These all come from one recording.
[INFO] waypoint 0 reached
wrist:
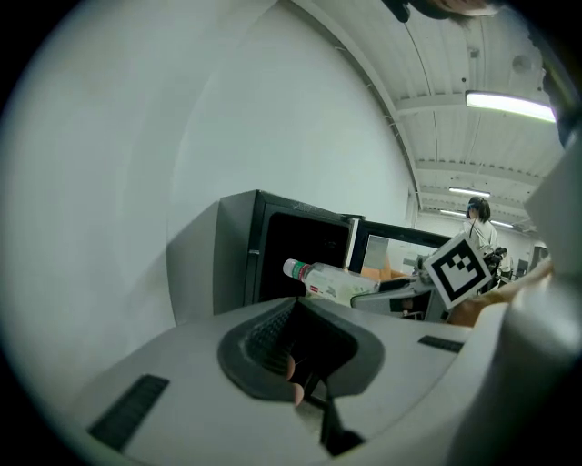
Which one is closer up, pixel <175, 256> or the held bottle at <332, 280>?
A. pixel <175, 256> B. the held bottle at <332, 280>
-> B
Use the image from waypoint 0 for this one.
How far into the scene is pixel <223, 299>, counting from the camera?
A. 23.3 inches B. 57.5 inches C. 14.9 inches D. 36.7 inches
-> C
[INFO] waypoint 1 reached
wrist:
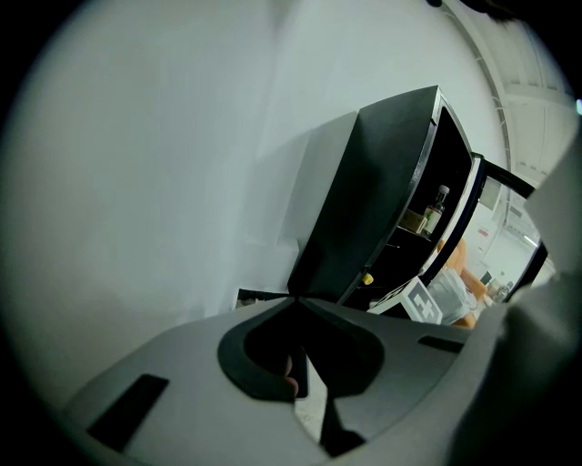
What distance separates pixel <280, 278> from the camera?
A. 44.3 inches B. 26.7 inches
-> B
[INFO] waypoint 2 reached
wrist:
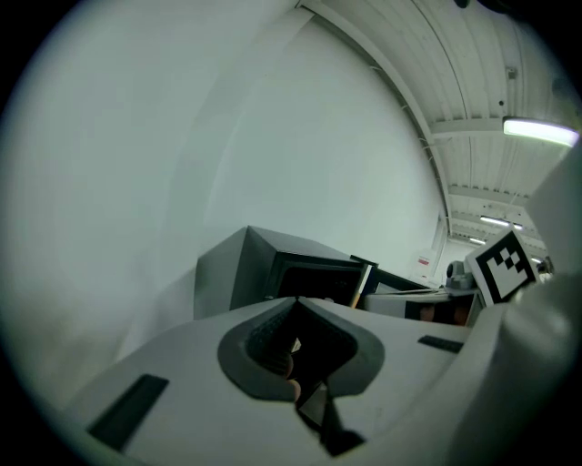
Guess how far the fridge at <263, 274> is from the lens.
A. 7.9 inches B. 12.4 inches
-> B
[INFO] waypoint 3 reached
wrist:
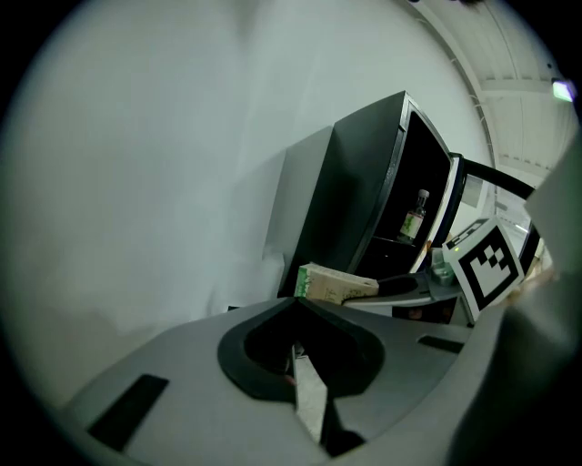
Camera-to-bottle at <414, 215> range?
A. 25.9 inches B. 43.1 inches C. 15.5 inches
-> C
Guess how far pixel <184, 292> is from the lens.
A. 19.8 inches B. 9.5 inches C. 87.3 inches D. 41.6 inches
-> A
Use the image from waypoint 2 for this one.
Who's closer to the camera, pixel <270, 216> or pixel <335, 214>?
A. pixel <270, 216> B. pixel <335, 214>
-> A
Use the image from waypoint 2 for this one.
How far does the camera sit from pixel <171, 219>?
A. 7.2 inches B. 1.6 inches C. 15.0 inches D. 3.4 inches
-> C
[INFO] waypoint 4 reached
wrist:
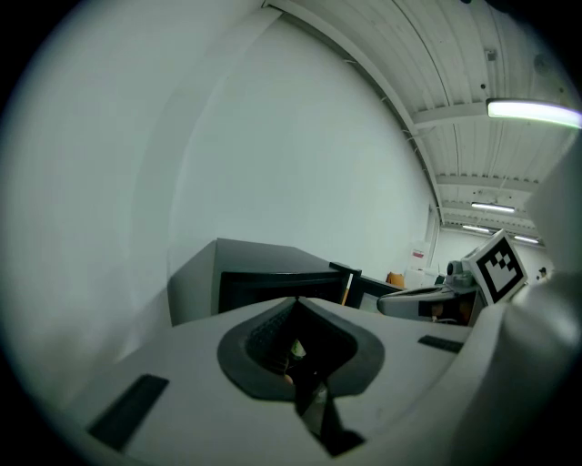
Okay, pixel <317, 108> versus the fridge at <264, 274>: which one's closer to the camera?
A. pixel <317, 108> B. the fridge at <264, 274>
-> B
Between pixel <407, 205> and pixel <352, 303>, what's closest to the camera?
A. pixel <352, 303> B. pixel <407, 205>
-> A
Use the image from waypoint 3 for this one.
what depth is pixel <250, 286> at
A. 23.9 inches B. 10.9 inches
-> A
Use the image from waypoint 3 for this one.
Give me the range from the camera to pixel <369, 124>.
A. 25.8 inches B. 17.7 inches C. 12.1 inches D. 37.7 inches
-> C
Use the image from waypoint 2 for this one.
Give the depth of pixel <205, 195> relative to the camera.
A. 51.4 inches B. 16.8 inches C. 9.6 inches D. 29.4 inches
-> B
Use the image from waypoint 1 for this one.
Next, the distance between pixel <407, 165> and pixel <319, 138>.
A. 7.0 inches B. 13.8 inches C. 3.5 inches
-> B
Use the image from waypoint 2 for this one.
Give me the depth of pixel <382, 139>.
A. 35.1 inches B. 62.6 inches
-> A
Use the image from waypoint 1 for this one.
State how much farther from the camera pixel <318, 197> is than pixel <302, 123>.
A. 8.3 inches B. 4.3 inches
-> A
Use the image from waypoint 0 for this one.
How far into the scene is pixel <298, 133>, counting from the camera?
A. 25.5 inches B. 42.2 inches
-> A
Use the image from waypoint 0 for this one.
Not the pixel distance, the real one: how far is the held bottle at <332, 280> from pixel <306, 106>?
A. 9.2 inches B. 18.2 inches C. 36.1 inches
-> C
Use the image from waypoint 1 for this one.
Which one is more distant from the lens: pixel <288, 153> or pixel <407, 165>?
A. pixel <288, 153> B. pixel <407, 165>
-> A
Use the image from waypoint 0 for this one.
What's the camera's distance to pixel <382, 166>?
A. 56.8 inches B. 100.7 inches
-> A
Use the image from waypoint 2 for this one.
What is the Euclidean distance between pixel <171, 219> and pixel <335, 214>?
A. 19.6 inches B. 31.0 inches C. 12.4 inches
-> B
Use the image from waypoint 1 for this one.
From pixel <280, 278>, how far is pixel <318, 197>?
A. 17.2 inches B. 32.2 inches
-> A
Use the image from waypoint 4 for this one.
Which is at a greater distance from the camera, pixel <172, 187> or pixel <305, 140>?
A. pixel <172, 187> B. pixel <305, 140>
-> B
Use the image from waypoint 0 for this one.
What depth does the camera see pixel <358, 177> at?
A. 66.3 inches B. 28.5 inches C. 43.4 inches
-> C
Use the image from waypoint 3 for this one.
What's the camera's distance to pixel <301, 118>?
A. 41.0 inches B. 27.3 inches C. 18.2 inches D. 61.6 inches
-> C
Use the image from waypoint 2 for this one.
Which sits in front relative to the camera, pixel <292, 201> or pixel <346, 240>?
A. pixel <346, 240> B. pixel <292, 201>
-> B
